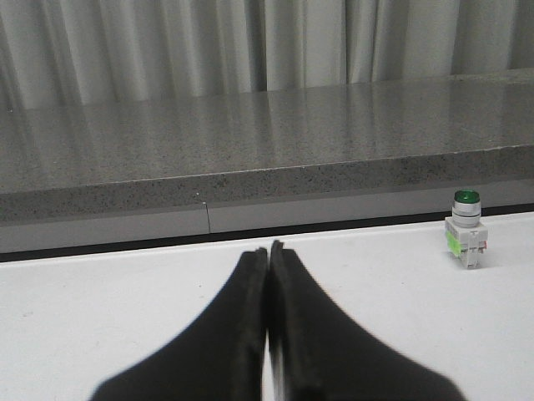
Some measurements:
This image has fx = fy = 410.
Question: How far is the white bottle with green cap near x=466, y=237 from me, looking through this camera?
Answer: The depth is 429 mm.

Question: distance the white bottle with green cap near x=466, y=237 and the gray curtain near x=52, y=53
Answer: Close to 1035 mm.

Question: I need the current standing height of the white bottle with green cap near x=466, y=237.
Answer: Its top is 80 mm up.

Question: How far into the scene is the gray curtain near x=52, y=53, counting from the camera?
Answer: Maybe 1036 mm.

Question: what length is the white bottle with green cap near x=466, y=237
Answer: around 83 mm

